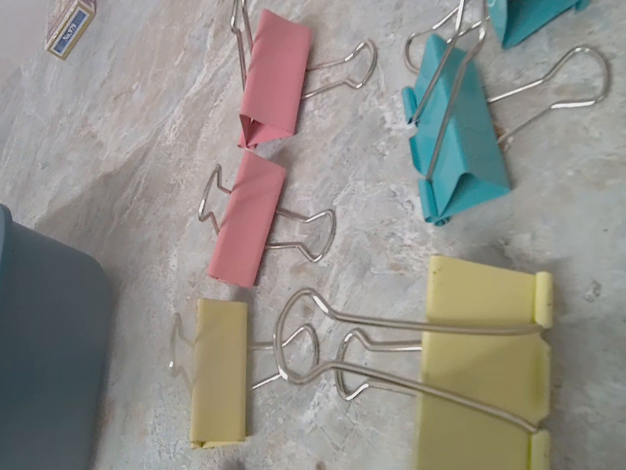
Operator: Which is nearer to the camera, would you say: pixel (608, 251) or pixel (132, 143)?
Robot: Pixel (608, 251).
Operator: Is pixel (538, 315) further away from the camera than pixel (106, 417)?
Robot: No.
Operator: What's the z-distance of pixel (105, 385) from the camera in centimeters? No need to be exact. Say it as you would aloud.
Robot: Twenty-six centimetres.
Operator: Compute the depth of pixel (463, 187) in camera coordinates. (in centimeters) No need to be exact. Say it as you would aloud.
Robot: Fifteen centimetres.
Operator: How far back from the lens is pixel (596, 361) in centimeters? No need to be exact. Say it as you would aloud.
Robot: Twelve centimetres.
